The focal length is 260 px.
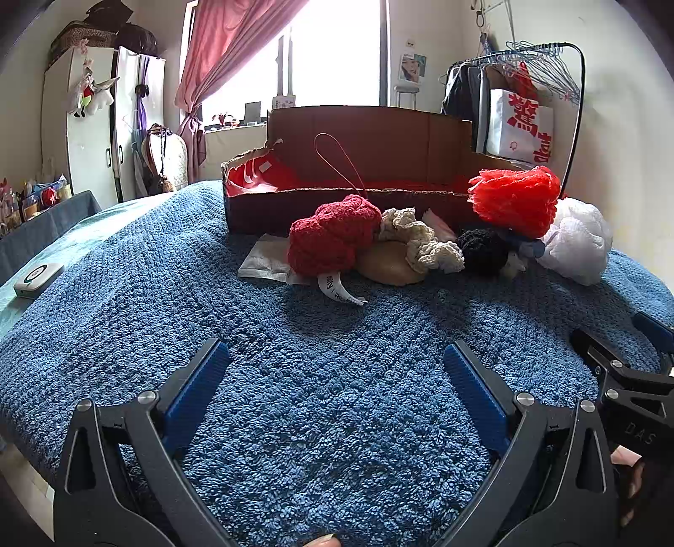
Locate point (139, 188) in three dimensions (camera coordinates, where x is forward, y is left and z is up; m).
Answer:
(1.319, 1.298, 0.546)

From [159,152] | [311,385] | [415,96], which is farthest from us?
[415,96]

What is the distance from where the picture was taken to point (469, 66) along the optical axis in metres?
0.888

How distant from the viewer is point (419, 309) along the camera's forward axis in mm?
123

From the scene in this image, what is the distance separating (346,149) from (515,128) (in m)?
0.950

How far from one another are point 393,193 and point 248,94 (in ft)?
6.856

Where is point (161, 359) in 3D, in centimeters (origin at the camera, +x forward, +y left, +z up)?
(8.7, 7.3, -3.8)

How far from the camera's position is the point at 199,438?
0.066 metres

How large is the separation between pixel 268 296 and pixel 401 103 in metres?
2.004

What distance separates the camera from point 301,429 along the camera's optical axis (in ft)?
0.238

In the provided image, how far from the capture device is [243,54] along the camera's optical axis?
137.5cm

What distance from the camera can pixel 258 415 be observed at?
0.076 m

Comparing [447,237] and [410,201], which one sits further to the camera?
[410,201]

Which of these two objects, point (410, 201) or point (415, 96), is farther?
point (415, 96)

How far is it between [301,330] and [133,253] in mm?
166

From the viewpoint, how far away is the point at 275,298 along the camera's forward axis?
0.130 meters

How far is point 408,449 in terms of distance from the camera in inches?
2.55

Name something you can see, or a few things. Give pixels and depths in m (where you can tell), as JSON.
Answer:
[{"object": "white wardrobe", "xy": [93, 122]}, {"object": "brown cardboard box", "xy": [371, 147], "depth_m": 0.411}, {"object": "black woolly ball", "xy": [482, 253], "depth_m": 0.144}, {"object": "red mesh pouf", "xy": [516, 200]}, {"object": "blue blanket", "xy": [329, 400], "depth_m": 0.081}]
